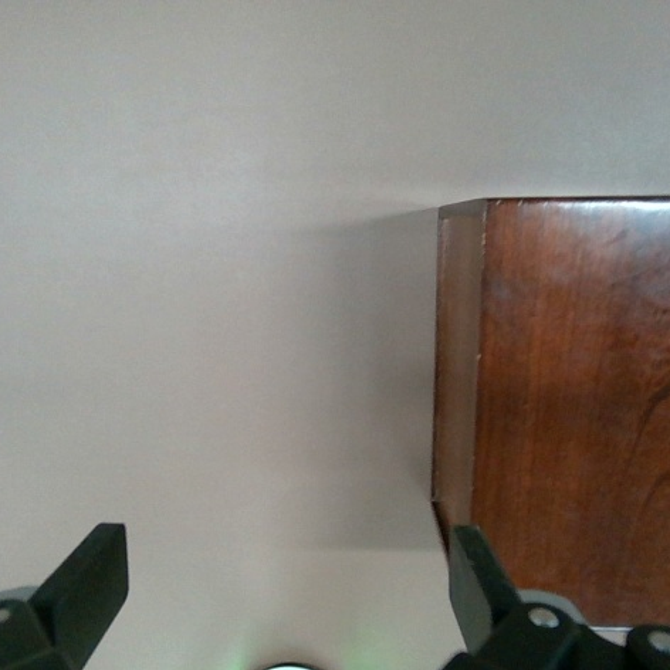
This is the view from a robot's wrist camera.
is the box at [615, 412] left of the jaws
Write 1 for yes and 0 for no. 0
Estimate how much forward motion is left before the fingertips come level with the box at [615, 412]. 0.243 m
